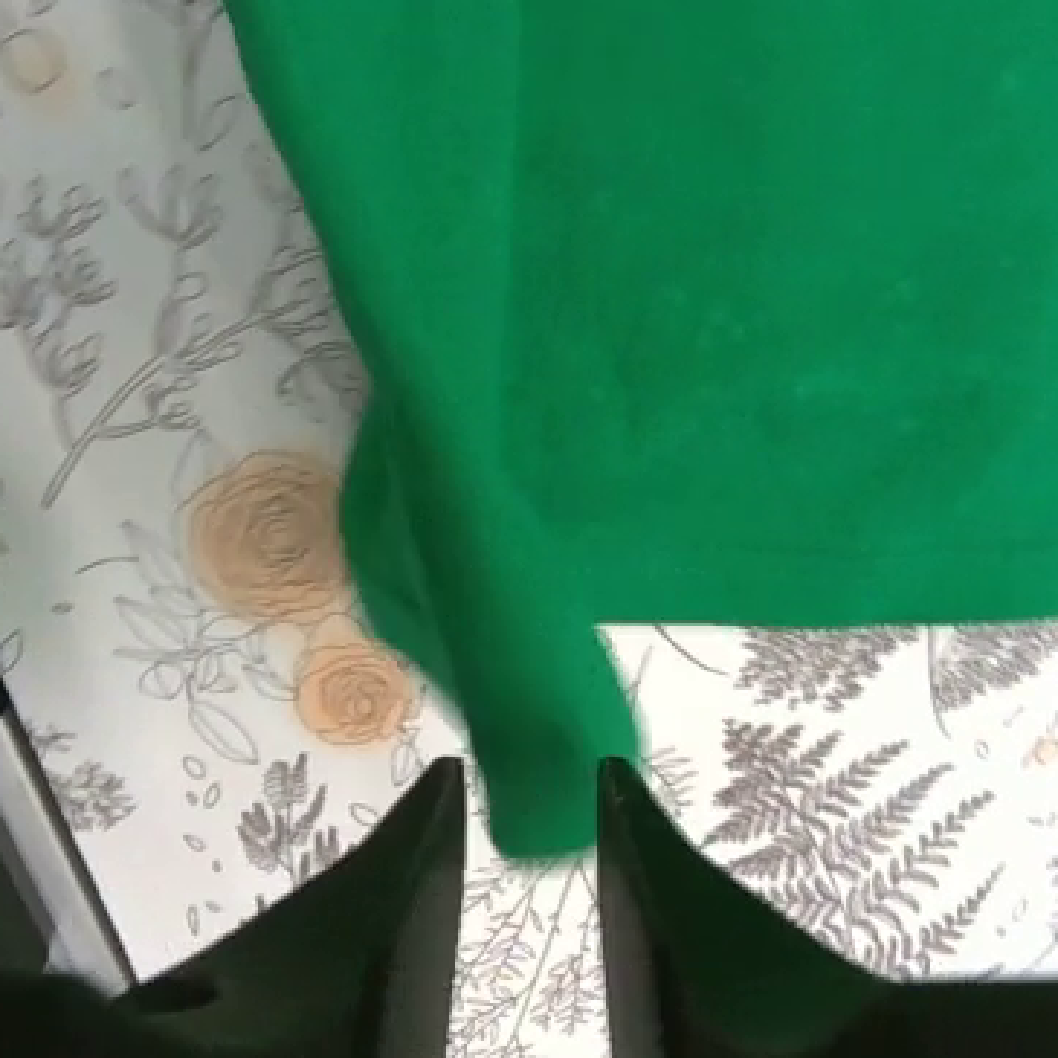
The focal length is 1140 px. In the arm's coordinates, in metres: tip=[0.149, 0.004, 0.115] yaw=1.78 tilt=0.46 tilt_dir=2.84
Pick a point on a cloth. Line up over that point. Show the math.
Cloth: pixel (1021, 253)
Going straight down, the gripper lands at: (458, 604)
Gap right in the image: about 0.129 m
Gap up in the image: about 0.046 m
Image right, in the arm's axes = (cos(yaw), sin(yaw)) = (cos(1.78), sin(1.78)) = (-0.208, 0.978)
Image up, in the arm's axes = (-sin(yaw), cos(yaw)) = (-0.978, -0.208)
Move = gap right * image right + gap up * image up = 0.129 * (-0.208, 0.978) + 0.046 * (-0.978, -0.208) = (-0.072, 0.117) m
Target = tip + move = (0.149, 0.004) + (-0.072, 0.117) = (0.077, 0.121) m
Length of the move = sqrt((-0.072)^2 + 0.117^2) = 0.137 m
Lined up before moving (within 0.02 m)? 0.137 >= 0.02, so no
